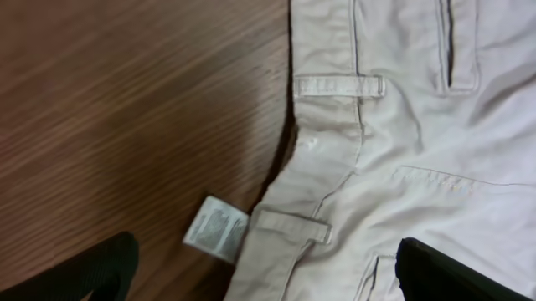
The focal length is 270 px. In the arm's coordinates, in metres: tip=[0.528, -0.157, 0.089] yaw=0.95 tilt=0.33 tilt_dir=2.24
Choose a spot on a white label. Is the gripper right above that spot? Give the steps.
White label: at (216, 227)
Going straight down, the gripper lands at: (255, 180)
Gap right in the image: about -0.027 m
Gap up in the image: about -0.034 m
Image right, in the arm's axes = (cos(yaw), sin(yaw)) = (cos(0.95), sin(0.95)) = (0.582, 0.813)
Image up, in the arm's axes = (-sin(yaw), cos(yaw)) = (-0.813, 0.582)
Move = gap right * image right + gap up * image up = -0.027 * (0.582, 0.813) + (-0.034) * (-0.813, 0.582) = (0.012, -0.042) m
Goal = tip + move = (0.528, -0.157) + (0.012, -0.042) = (0.540, -0.199) m
Distance to move = sqrt(0.012^2 + (-0.042)^2) = 0.044 m
Lined up (within 0.02 m)? 0.044 >= 0.02, so no
